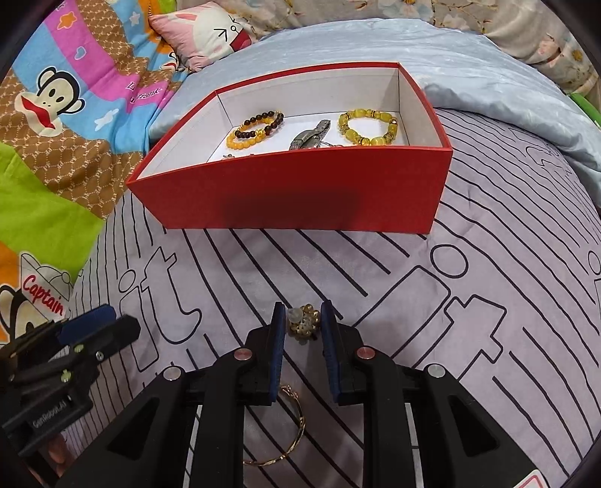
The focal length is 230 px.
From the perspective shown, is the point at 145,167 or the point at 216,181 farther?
the point at 145,167

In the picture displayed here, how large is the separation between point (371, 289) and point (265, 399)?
0.09 metres

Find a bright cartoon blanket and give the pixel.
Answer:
(67, 124)

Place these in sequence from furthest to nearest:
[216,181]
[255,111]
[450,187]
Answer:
[255,111] → [450,187] → [216,181]

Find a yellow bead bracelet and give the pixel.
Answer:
(366, 126)

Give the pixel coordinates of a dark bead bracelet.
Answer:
(261, 118)

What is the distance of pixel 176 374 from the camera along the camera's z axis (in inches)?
2.43

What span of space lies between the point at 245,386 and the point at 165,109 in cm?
53.0

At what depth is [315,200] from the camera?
130 millimetres

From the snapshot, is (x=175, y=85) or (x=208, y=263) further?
(x=175, y=85)

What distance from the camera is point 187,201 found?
0.500 ft

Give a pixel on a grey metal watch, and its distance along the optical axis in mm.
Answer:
(311, 138), 210 mm

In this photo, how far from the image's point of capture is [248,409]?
0.11 metres

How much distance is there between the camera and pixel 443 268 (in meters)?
0.12

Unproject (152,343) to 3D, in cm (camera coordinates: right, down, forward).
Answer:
(-11.3, 6.9, 14.0)

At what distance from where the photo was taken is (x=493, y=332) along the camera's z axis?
0.09 m

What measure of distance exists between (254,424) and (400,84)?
1.015 ft

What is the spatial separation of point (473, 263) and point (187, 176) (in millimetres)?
187

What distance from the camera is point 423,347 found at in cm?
10.3

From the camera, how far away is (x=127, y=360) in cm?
13.7

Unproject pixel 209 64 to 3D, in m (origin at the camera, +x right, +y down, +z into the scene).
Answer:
(-0.328, -0.670, 0.575)

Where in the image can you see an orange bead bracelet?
[244, 138]
